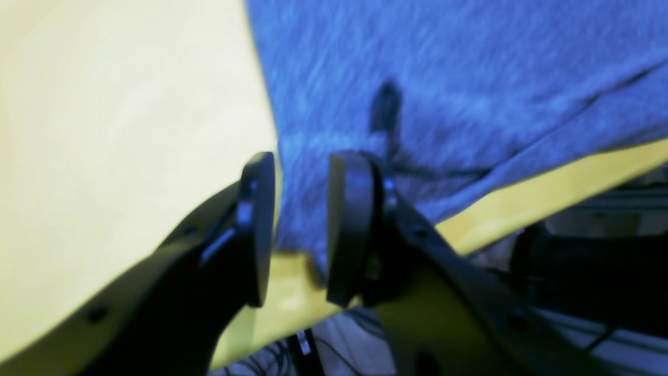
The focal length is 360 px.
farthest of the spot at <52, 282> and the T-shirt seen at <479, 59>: the T-shirt seen at <479, 59>
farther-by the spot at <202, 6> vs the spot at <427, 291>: 9.3 cm
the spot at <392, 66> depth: 20.9 cm
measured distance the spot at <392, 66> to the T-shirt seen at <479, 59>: 6.5 cm
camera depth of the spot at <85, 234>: 14.8 cm
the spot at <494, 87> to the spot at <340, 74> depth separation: 4.2 cm
